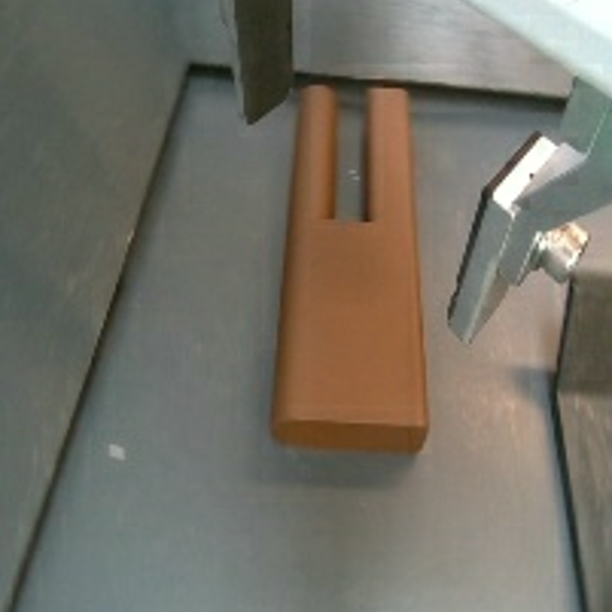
depth reading for point (50, 479):
19.2 cm
depth reading for point (418, 379):
18.9 cm
depth reading for point (580, 506):
18.3 cm
depth reading for point (546, 363):
21.7 cm
